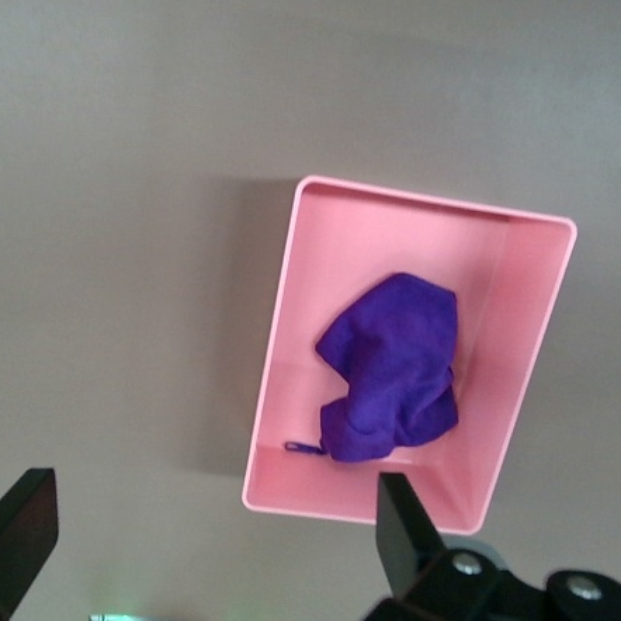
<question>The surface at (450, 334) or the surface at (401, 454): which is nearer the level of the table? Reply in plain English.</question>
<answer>It's the surface at (401, 454).</answer>
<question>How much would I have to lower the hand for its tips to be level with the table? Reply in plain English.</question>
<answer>The tips are 0.399 m up.</answer>
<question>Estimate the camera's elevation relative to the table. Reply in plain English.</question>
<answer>It's 0.540 m up.</answer>
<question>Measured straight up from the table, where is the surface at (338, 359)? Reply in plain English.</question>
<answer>It's 0.016 m up.</answer>
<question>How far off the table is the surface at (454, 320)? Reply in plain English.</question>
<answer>Its height is 0.016 m.</answer>
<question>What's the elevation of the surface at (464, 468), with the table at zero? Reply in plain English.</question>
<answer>It's 0.048 m up.</answer>
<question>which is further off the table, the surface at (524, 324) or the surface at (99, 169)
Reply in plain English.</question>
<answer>The surface at (524, 324) is higher.</answer>
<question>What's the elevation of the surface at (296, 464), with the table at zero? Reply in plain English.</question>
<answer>It's 0.026 m up.</answer>
